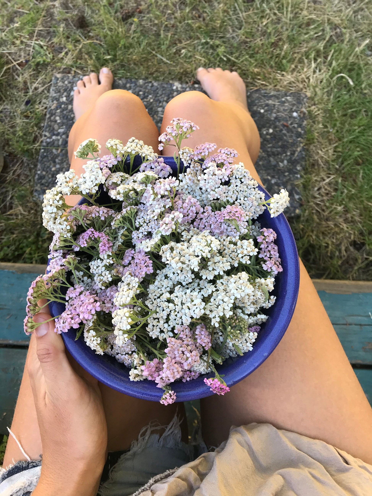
[INFO] the concrete slab @ column 156, row 98 camera range: 90.0 cm
[INFO] closest to lens, the bouquet of yarrow flowers @ column 161, row 257 or the surface at column 360, row 335: the bouquet of yarrow flowers @ column 161, row 257
[INFO] the blue ceramic bowl @ column 229, row 365 camera distance: 47.4 cm
[INFO] the surface at column 319, row 337 z-depth: 59.5 cm
[INFO] depth order the surface at column 277, row 5 vs the surface at column 123, row 148 - farther: the surface at column 277, row 5
[INFO] measured distance the blue ceramic bowl @ column 229, row 365 to the concrete slab @ column 156, row 98: 61.1 cm
